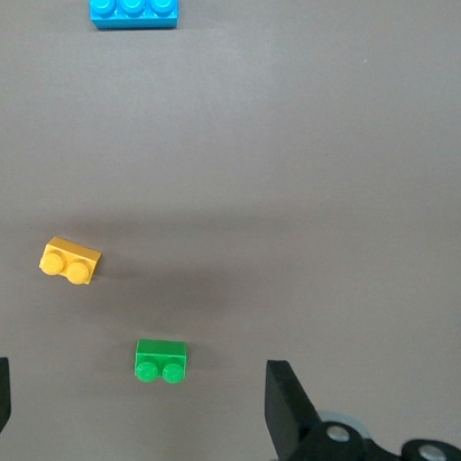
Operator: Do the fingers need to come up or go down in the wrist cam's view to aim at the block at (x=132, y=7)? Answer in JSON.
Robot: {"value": "up"}
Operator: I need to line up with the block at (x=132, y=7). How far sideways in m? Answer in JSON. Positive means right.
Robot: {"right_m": -0.026}
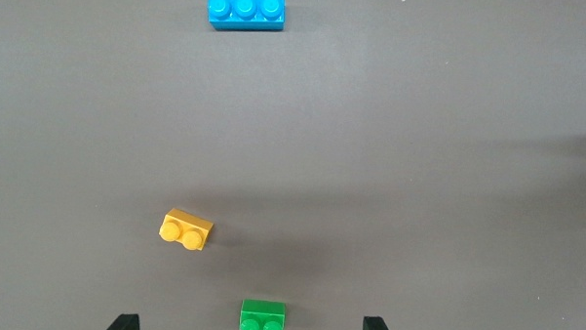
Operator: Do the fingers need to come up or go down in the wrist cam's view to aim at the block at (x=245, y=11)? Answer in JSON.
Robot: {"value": "up"}
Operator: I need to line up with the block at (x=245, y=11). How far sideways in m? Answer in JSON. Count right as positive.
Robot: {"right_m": -0.029}
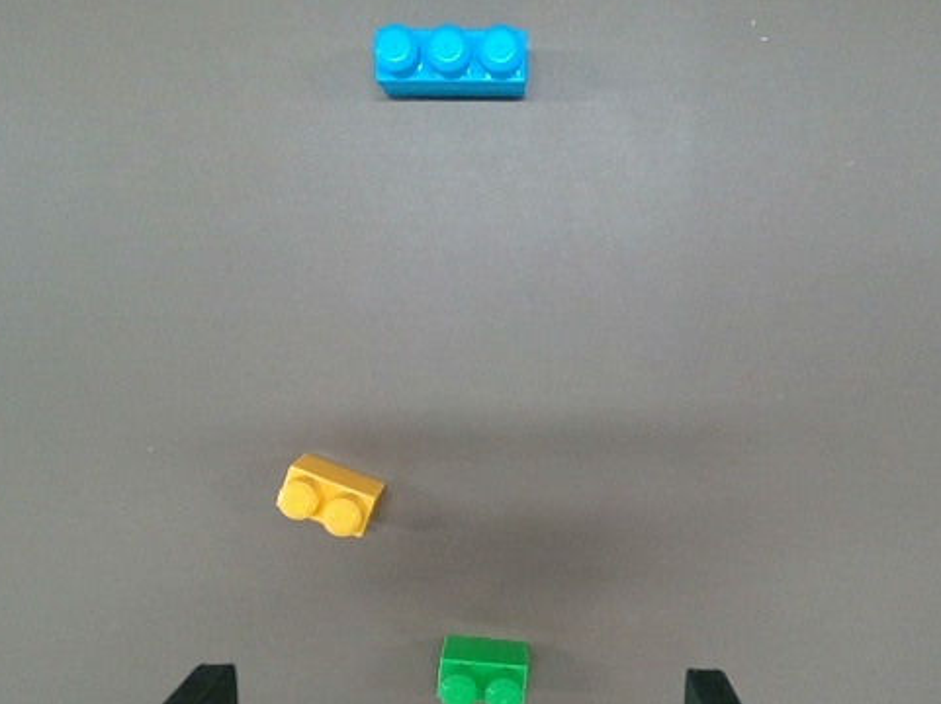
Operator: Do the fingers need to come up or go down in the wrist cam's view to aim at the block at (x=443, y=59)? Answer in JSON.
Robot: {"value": "up"}
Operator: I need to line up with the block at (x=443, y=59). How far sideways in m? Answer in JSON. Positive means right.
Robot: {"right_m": -0.032}
